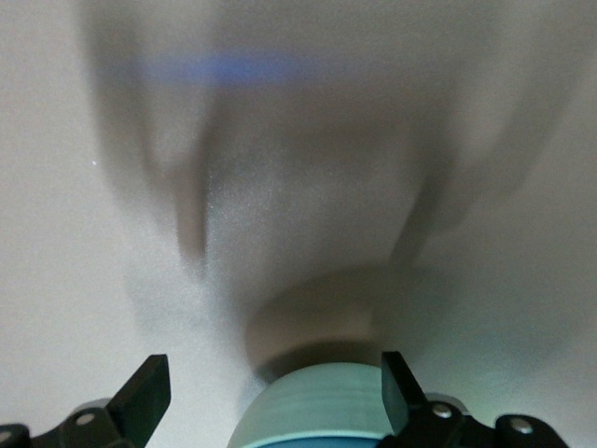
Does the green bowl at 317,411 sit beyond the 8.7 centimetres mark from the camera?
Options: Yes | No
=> Yes
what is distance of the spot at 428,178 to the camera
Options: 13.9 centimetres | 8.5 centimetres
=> 13.9 centimetres
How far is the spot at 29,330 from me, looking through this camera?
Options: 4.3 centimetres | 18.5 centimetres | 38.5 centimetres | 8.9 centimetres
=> 18.5 centimetres
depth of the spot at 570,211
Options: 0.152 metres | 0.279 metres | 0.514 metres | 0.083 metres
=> 0.152 metres
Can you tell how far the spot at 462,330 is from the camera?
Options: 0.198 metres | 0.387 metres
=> 0.198 metres
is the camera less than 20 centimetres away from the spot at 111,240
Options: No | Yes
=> Yes
